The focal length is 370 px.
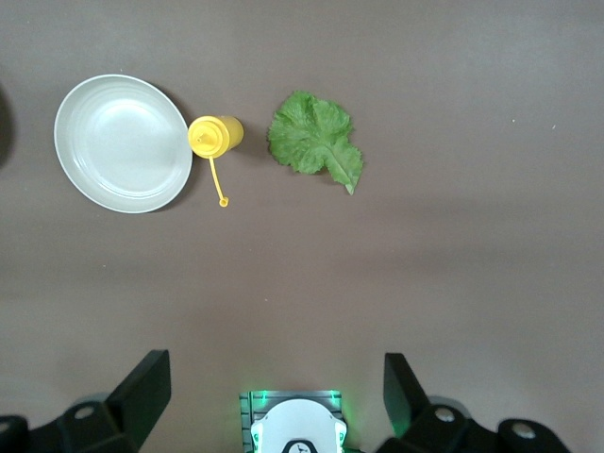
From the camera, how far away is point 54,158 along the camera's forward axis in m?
0.554

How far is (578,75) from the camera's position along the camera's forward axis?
52.9cm

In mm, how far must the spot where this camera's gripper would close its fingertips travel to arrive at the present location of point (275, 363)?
548

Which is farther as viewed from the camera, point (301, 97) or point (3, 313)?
point (3, 313)

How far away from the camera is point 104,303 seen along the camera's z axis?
0.631 metres

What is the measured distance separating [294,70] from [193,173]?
0.216m

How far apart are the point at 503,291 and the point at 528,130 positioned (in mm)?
272

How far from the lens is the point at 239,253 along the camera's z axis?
0.607 m

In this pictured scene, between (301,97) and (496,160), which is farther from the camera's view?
(496,160)

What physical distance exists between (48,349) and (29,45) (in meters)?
0.506

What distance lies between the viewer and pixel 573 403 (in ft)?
2.341

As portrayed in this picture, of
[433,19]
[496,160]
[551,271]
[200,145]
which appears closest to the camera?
[200,145]

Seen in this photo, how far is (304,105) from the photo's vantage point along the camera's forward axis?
527mm

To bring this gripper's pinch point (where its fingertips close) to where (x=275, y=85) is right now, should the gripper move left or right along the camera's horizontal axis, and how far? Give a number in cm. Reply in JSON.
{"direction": "left", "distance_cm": 3.2}

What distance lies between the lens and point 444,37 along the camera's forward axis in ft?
1.676

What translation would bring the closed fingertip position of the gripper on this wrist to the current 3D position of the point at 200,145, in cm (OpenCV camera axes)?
(-10.4, -15.1, 24.1)

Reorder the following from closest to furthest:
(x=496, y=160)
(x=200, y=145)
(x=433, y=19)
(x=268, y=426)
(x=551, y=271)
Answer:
1. (x=200, y=145)
2. (x=433, y=19)
3. (x=496, y=160)
4. (x=551, y=271)
5. (x=268, y=426)

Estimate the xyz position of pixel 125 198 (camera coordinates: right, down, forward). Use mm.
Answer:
(-277, -46, 564)

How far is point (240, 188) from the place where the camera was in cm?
57.3

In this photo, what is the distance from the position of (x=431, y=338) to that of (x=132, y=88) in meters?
0.638

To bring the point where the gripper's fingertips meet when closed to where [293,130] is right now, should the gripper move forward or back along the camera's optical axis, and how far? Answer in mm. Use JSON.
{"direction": "forward", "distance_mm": 375}

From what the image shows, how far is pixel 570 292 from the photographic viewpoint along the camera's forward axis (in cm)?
63.8

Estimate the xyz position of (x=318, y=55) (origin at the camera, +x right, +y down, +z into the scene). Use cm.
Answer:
(2.0, -24.5, 51.6)

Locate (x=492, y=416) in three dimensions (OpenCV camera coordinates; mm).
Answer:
(374, 376, 721)

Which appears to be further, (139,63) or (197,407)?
(197,407)

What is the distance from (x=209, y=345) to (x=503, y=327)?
21.08 inches

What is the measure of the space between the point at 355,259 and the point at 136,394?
0.513 metres
